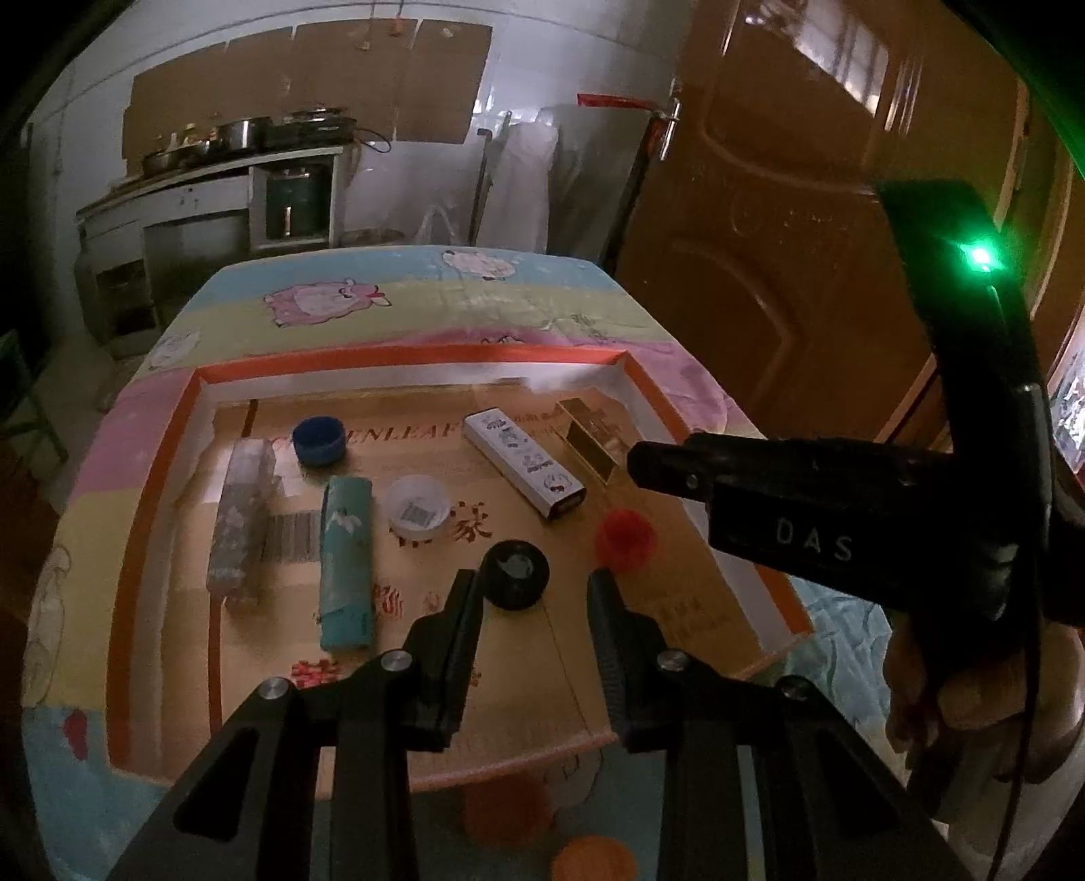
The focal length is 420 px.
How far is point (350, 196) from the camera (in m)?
1.401
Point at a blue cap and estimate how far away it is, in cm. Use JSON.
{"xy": [319, 441], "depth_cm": 19.8}
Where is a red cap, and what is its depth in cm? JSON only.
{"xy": [626, 539], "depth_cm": 19.6}
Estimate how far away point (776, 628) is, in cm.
17.4
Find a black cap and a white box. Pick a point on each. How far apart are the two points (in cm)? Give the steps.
Black cap: pixel (514, 573), depth: about 17.0 cm
White box: pixel (524, 463), depth: about 21.2 cm
Offset in the image plane: about 4.7 cm
Depth offset = 21.2 - 17.0 = 4.2 cm
Total distance = sqrt(offset in the image plane^2 + depth offset^2) = sqrt(4.7^2 + 4.2^2) = 6.3 cm
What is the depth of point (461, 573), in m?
0.114
